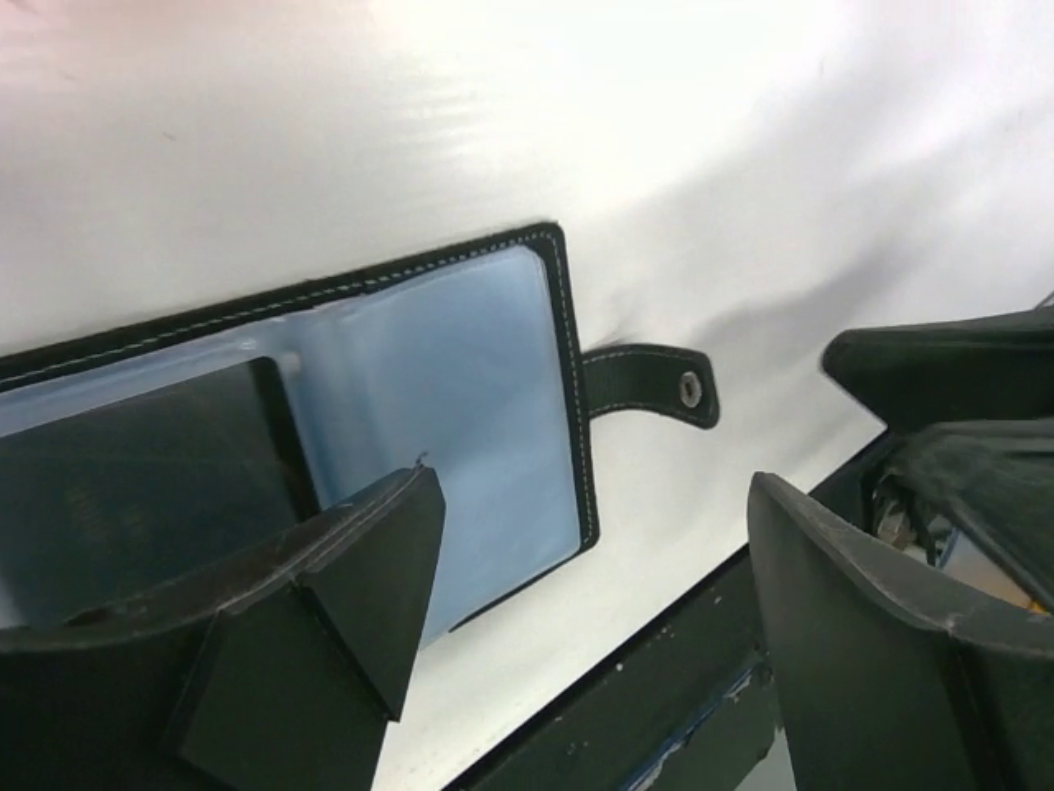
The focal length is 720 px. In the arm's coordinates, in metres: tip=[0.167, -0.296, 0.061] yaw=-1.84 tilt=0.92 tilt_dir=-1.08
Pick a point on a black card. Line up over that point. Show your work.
Black card: pixel (130, 490)
Where the gripper would land: (468, 427)
Offset right in the image ≈ -0.073 m
Offset up in the image ≈ 0.006 m (as if seen from straight overhead; perspective puts the point's pixel below the landing spot)
Image right, in the arm's axes = (cos(yaw), sin(yaw)) = (cos(-1.84), sin(-1.84)) = (-0.266, -0.964)
Image up, in the arm's axes = (-sin(yaw), cos(yaw)) = (0.964, -0.266)
Move = offset right × image right + offset up × image up = -0.073 × (-0.266, -0.964) + 0.006 × (0.964, -0.266) = (0.025, 0.069) m
Goal = tip + move = (0.167, -0.296) + (0.025, 0.069) = (0.192, -0.227) m
Distance to move = √(0.025² + 0.069²) = 0.073 m
Lined up to begin with (within 0.02 m)? 0.073 ≥ 0.02, so no
